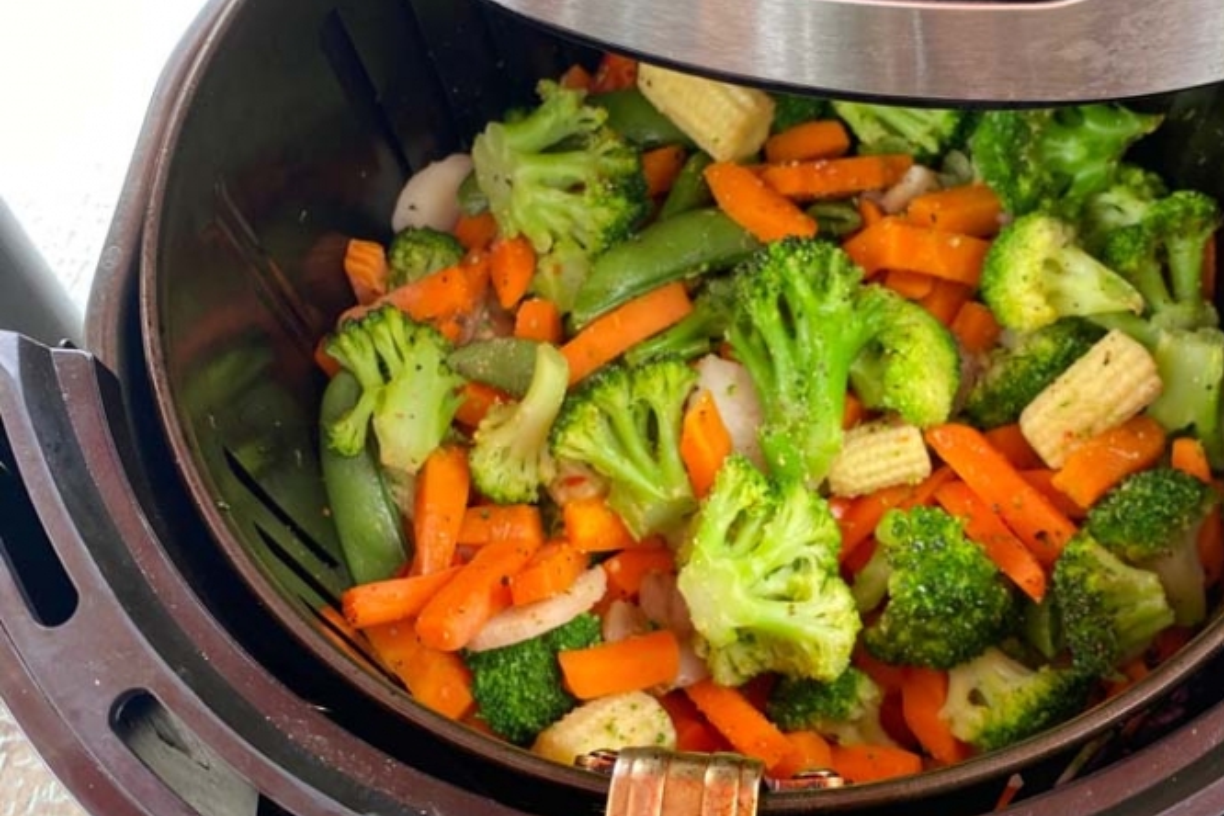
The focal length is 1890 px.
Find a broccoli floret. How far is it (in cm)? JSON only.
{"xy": [800, 346], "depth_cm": 37.7}
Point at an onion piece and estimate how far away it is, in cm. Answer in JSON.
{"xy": [541, 614], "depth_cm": 37.2}
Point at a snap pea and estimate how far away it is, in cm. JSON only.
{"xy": [359, 497], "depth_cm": 39.0}
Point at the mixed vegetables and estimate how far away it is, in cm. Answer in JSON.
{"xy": [780, 427], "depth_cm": 37.5}
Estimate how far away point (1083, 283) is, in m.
0.38
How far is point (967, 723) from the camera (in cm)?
35.8
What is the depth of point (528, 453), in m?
0.39
